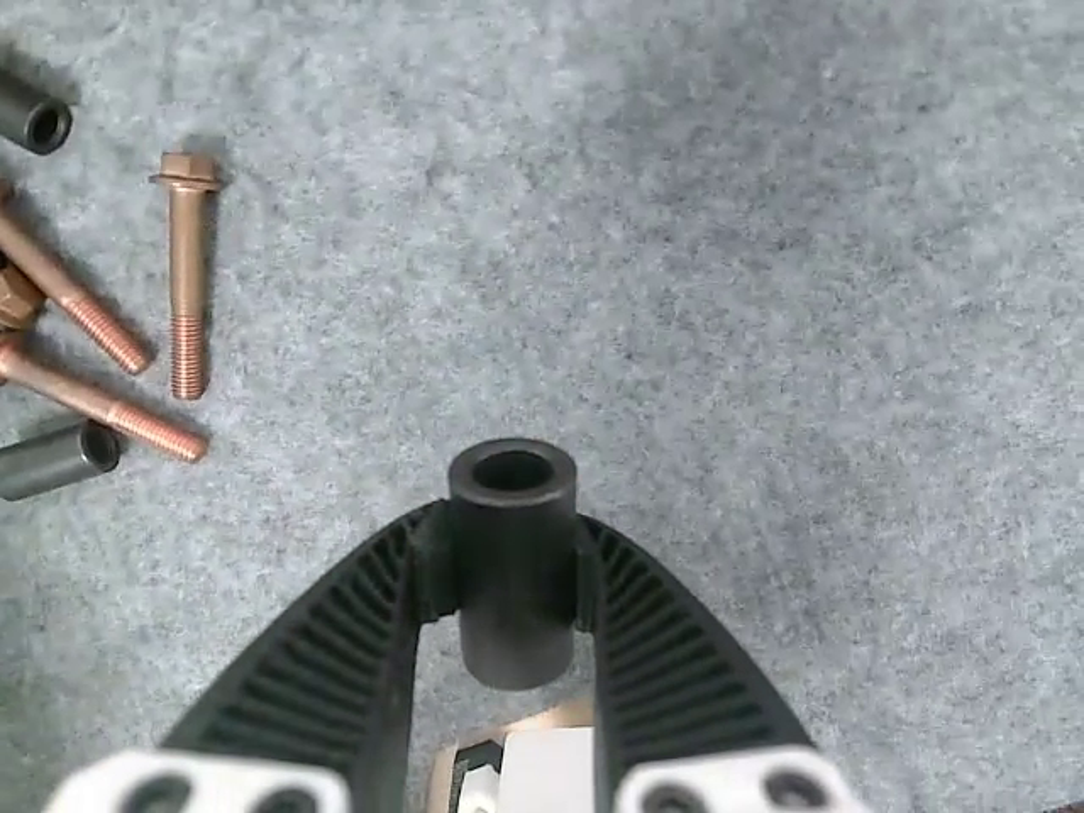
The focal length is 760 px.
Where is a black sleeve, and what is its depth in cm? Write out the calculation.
Position in the image: (512, 585)
Edge pixels: (492, 440), (508, 690)
Size in pixels = √((508 - 492)² + (690 - 440)²) = 251 px
Real size ≈ 4.3 cm
Distance from the camera = focal length × real size / size in pixels = 760 × 4.3 / 251 = 13.0 cm
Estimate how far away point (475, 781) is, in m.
0.27
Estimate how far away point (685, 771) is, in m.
0.07
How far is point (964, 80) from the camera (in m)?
0.23
